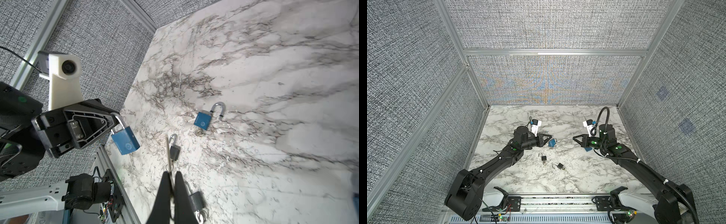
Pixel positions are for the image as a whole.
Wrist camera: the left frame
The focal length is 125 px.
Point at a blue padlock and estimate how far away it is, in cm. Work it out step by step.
Position in the image: (125, 142)
Endpoints: (111, 138), (130, 128)
Size in pixels = sqrt((130 - 111)^2 + (138 - 128)^2) = 21 px
True size ≈ 3.3 cm
Distance from the camera = focal length * true size / size in pixels = 125 * 3.3 / 21 = 19.6 cm
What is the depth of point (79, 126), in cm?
19.5
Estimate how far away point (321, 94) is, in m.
0.194
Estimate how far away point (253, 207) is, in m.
0.203
